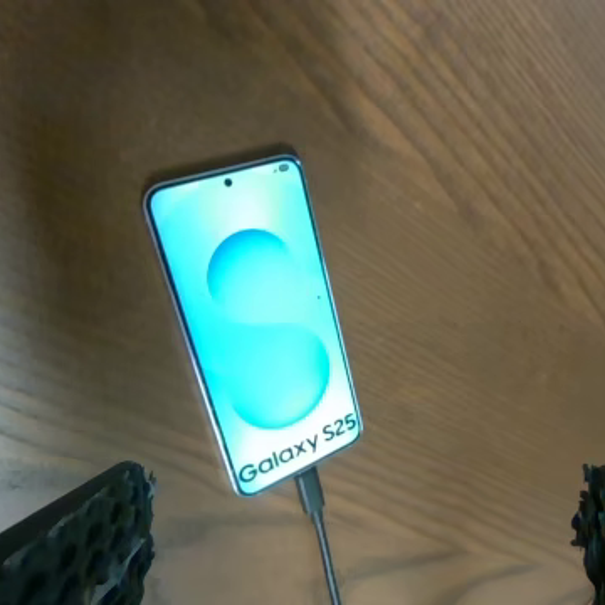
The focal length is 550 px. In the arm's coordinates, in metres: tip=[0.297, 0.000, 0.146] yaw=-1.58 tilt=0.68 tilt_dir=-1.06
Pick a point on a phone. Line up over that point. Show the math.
Phone: at (231, 219)
Where the gripper would land: (141, 341)
Offset right in the picture ~ 0.036 m
Offset up in the picture ~ 0.049 m
Picture right, in the arm's axes = (cos(yaw), sin(yaw)) = (cos(-1.58), sin(-1.58)) = (-0.009, -1.000)
Picture up, in the arm's axes = (-sin(yaw), cos(yaw)) = (1.000, -0.009)
Move = offset right * picture right + offset up * picture up = 0.036 * (-0.009, -1.000) + 0.049 * (1.000, -0.009) = (0.049, -0.036) m
New position = tip + move = (0.297, 0.000) + (0.049, -0.036) = (0.346, -0.036) m
Distance to move = sqrt(0.049**2 + (-0.036)**2) = 0.061 m
Lined up before moving (within 0.02 m)? 0.061 >= 0.02, so no
